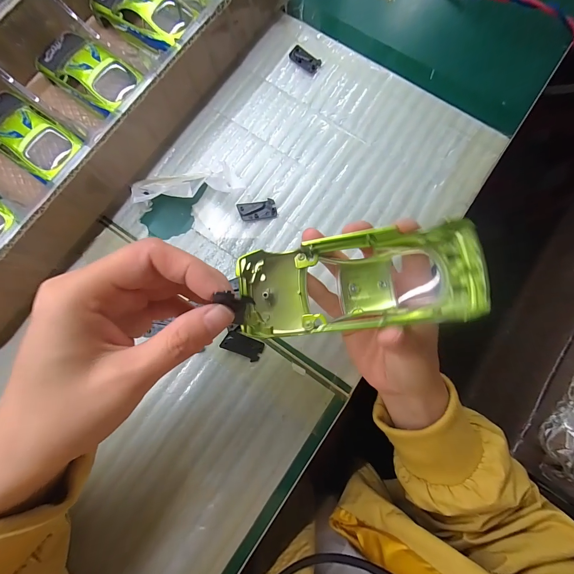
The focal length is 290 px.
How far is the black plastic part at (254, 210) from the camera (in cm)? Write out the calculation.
Edges: (239, 214), (276, 207)
Real size ≈ 3.4 cm
Size in the image = √((276 − 239)² + (214 − 207)²) = 38 px
Distance = focal length × real size / size in the image = 290 × 3.4 / 38 = 25.9 cm
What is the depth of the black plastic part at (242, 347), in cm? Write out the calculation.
Edges: (225, 336), (261, 354)
Real size ≈ 3.4 cm
Size in the image = √((261 − 225)² + (354 − 336)²) = 40 px
Distance = focal length × real size / size in the image = 290 × 3.4 / 40 = 24.6 cm
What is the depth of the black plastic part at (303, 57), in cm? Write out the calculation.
Edges: (291, 50), (318, 68)
Real size ≈ 3.2 cm
Size in the image = √((318 − 291)² + (68 − 50)²) = 32 px
Distance = focal length × real size / size in the image = 290 × 3.2 / 32 = 29.0 cm
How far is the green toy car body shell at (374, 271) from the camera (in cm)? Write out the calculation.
Edges: (239, 294), (486, 265)
Real size ≈ 14.9 cm
Size in the image = √((486 − 239)² + (294 − 265)²) = 249 px
Distance = focal length × real size / size in the image = 290 × 14.9 / 249 = 17.4 cm
